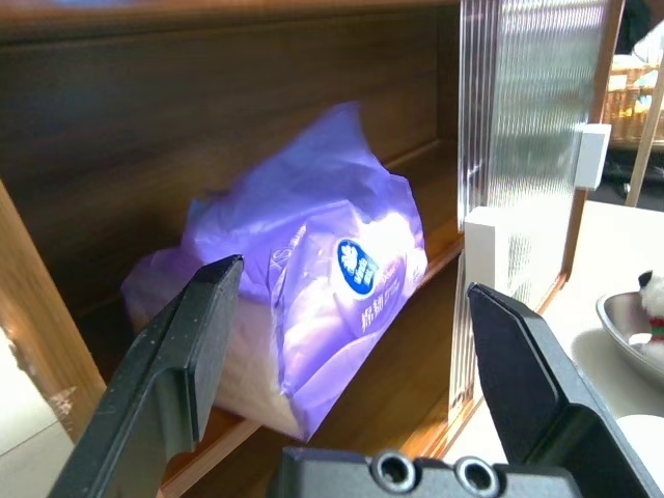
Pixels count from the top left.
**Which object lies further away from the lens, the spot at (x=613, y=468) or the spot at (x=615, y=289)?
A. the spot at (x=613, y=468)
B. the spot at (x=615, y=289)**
B

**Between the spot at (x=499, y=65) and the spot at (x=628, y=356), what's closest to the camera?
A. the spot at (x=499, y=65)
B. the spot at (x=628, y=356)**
A

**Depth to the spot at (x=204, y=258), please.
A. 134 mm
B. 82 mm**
A

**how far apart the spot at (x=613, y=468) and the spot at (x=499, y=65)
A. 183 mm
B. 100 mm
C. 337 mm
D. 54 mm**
A

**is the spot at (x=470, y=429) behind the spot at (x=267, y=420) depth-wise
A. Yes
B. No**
A

